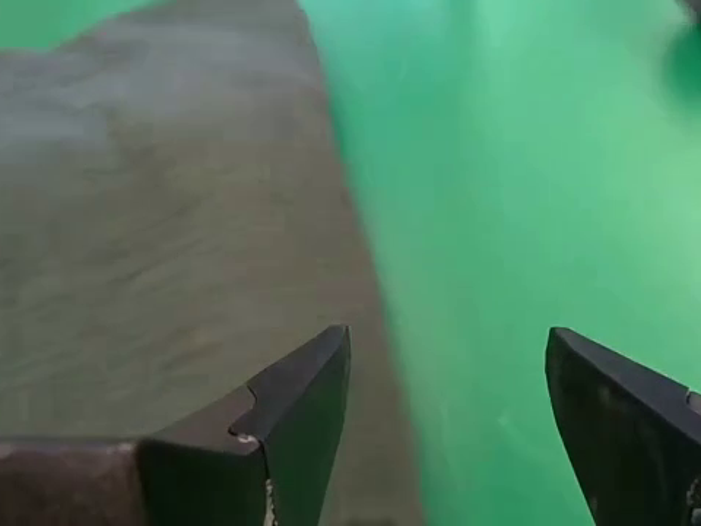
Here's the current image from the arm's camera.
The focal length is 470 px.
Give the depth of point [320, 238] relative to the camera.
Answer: 0.160 m
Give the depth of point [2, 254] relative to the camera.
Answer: 0.187 m
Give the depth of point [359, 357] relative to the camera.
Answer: 0.144 m
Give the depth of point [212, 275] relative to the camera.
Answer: 0.162 m
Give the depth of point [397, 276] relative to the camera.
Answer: 0.202 m
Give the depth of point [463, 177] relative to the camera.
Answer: 0.220 m
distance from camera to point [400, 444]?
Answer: 0.141 m
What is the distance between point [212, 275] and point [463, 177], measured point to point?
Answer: 0.124 m
